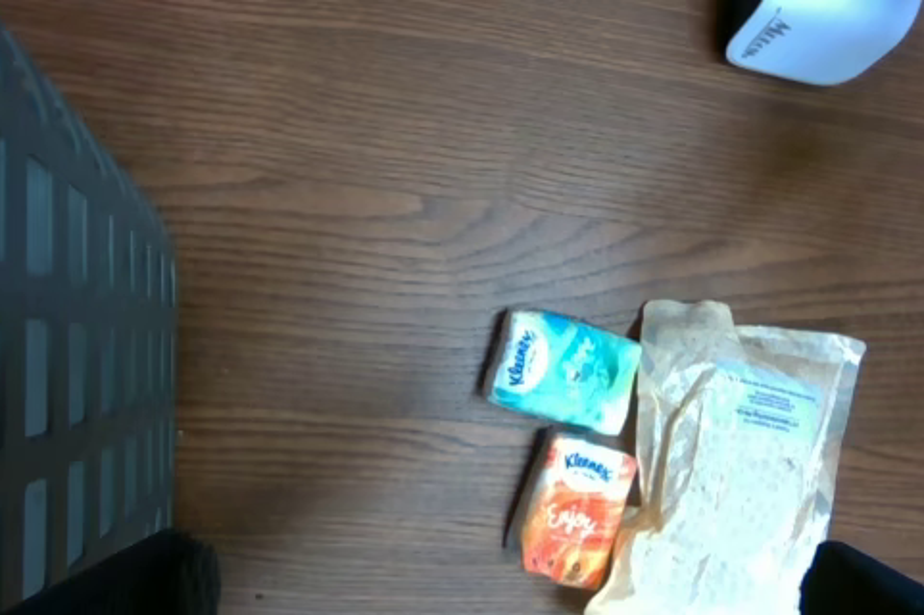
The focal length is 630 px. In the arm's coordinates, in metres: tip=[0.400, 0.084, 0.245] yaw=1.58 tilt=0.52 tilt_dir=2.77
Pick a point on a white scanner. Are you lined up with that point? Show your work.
White scanner: at (811, 41)
Where the gripper would land: (407, 418)
Error right in the image ≈ 0.218 m
Error up in the image ≈ 0.211 m
Image right, in the arm's axes = (cos(yaw), sin(yaw)) = (cos(1.58), sin(1.58)) = (-0.009, 1.000)
Image up, in the arm's axes = (-sin(yaw), cos(yaw)) = (-1.000, -0.009)
Move = error right · image right + error up · image up = 0.218 · (-0.009, 1.000) + 0.211 · (-1.000, -0.009) = (-0.213, 0.216) m
Target = tip + move = (0.400, 0.084) + (-0.213, 0.216) = (0.187, 0.300) m
Distance to move = √((-0.213)² + 0.216²) = 0.303 m
Lined up (within 0.02 m)? 0.303 ≥ 0.02, so no
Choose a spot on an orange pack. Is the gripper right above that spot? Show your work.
Orange pack: at (584, 473)
Where the gripper would land: (407, 418)
Error right in the image ≈ 0.093 m
Error up in the image ≈ -0.029 m
Image right, in the arm's axes = (cos(yaw), sin(yaw)) = (cos(1.58), sin(1.58)) = (-0.009, 1.000)
Image up, in the arm's axes = (-sin(yaw), cos(yaw)) = (-1.000, -0.009)
Move = error right · image right + error up · image up = 0.093 · (-0.009, 1.000) + (-0.029) · (-1.000, -0.009) = (0.028, 0.093) m
Target = tip + move = (0.400, 0.084) + (0.028, 0.093) = (0.428, 0.177) m
Distance to move = √(0.028² + 0.093²) = 0.097 m
Lined up (within 0.02 m)? 0.097 ≥ 0.02, so no
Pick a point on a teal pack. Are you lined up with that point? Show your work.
Teal pack: at (567, 364)
Where the gripper would land: (407, 418)
Error right in the image ≈ 0.081 m
Error up in the image ≈ 0.029 m
Image right, in the arm's axes = (cos(yaw), sin(yaw)) = (cos(1.58), sin(1.58)) = (-0.009, 1.000)
Image up, in the arm's axes = (-sin(yaw), cos(yaw)) = (-1.000, -0.009)
Move = error right · image right + error up · image up = 0.081 · (-0.009, 1.000) + 0.029 · (-1.000, -0.009) = (-0.030, 0.081) m
Target = tip + move = (0.400, 0.084) + (-0.030, 0.081) = (0.370, 0.165) m
Distance to move = √((-0.030)² + 0.081²) = 0.086 m
Lined up (within 0.02 m)? 0.086 ≥ 0.02, so no
